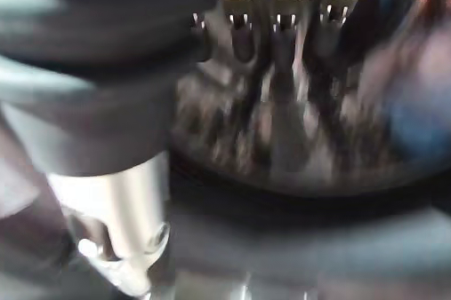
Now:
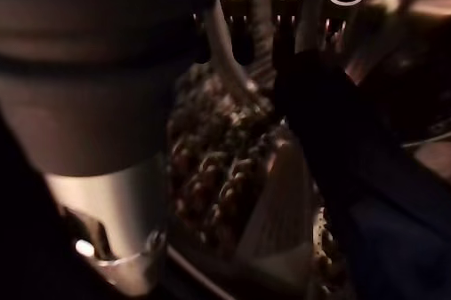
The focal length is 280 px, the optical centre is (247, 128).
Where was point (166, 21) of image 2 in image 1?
on the gripper
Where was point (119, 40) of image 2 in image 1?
on the gripper
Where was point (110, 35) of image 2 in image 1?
on the gripper
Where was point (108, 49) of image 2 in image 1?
on the gripper
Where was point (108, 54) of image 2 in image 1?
on the gripper
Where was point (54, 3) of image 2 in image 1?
on the gripper
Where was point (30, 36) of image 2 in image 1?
on the gripper
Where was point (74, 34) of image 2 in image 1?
on the gripper
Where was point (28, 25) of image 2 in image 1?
on the gripper
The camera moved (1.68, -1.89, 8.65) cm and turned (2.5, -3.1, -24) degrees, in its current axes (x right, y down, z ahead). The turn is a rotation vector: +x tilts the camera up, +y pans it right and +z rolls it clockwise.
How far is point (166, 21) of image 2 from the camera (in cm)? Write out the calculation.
In image 1: it moves with the camera, so can't triangulate
Estimated depth: about 5.3 cm
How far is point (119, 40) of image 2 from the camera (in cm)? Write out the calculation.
In image 1: it moves with the camera, so can't triangulate
Estimated depth: about 4.9 cm
